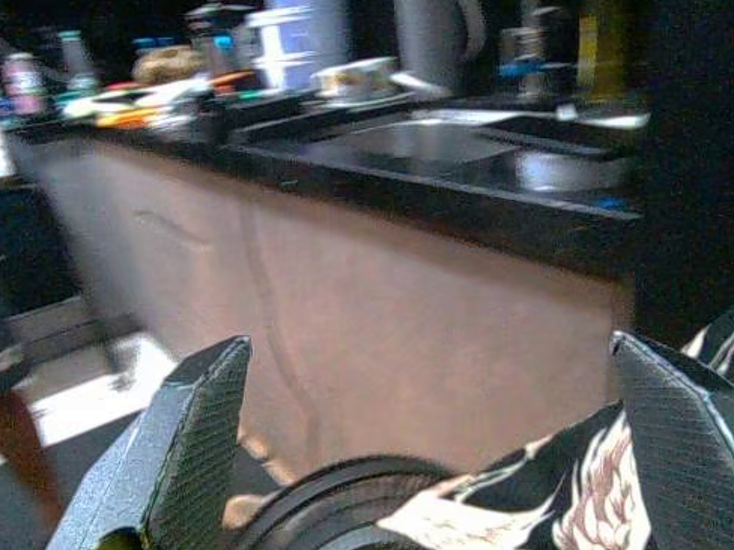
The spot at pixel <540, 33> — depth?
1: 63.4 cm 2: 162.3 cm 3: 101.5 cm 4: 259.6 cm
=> 3: 101.5 cm
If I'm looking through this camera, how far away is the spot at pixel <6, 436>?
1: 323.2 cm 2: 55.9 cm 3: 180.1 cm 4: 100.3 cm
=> 4: 100.3 cm
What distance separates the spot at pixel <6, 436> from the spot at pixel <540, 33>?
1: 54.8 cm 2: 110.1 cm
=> 2: 110.1 cm
